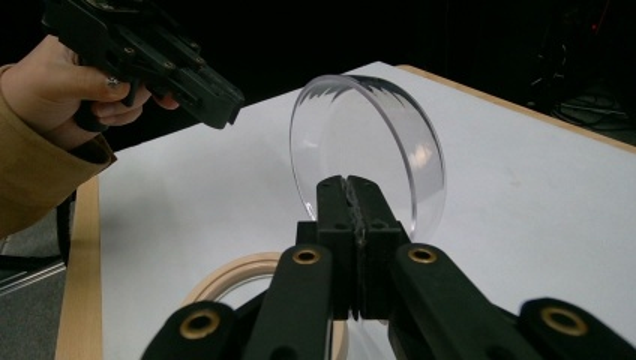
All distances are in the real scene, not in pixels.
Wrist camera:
Prompt: Based on this photo, what's the distance between point <201, 167> and point <510, 59>?
Response: 1.559 meters

Prompt: What's the camera's distance to point <39, 297>?
Response: 1.162 meters

Prompt: Estimate the real-world distance between point <555, 62> and point <165, 293>.
Response: 1.933 meters

Prompt: What's farther from the viewpoint: point <165, 293> or point <210, 188>?
Response: Point <210, 188>

Prompt: Report the depth value at point <555, 62>.
Response: 1.561 meters

Prompt: Point <606, 270> closer than 0.1 meters to the lens?
Response: No

Prompt: Compare the depth of point <510, 59> and point <201, 167>; which is closer to the camera?
Response: Point <201, 167>

Prompt: How far off is point <210, 188> from point <606, 270>?
Response: 0.362 meters

